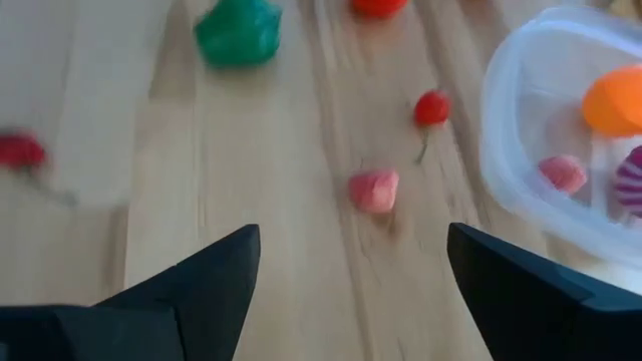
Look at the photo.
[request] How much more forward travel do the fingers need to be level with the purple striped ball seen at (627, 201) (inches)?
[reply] 4.5
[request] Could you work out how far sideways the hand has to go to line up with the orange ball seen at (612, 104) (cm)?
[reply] 20.5 right
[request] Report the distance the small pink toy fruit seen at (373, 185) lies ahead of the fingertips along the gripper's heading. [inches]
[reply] 3.5
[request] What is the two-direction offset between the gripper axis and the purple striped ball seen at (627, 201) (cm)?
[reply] 20.3 right, 3.7 down
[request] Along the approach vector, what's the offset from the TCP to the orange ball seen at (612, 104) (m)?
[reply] 0.153
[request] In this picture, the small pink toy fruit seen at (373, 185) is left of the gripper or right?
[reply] right
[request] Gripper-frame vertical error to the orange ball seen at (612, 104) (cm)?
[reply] 2.6 up
